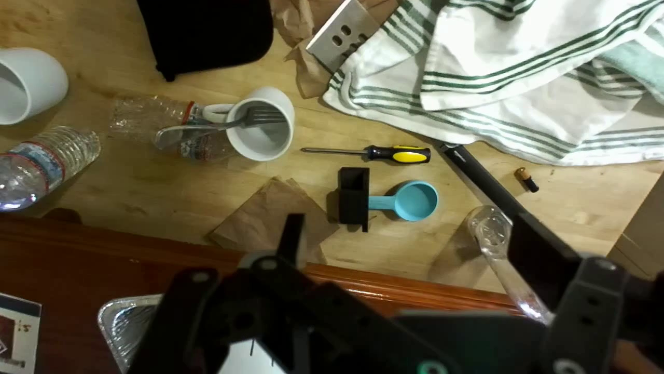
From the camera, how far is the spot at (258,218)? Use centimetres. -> 64cm.
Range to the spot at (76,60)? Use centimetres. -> 52cm.
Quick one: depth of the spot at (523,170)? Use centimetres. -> 61cm.
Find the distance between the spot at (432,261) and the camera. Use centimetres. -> 69cm.
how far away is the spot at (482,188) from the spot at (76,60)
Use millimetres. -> 617mm.
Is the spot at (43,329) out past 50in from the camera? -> No.
